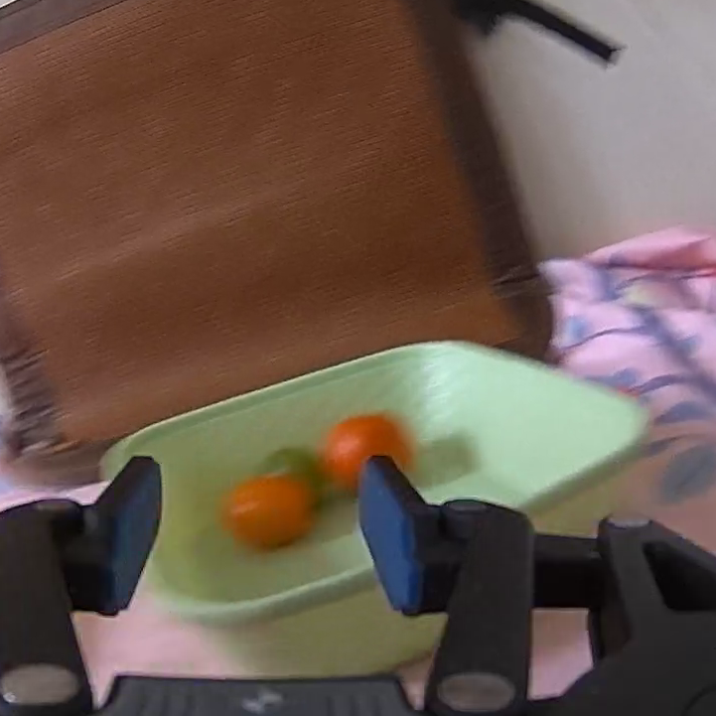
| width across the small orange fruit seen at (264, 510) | 3.7 centimeters |
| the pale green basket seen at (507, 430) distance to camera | 29.8 centimeters |
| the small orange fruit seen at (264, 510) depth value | 28.8 centimeters |
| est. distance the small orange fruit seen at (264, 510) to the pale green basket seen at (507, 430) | 10.7 centimeters |
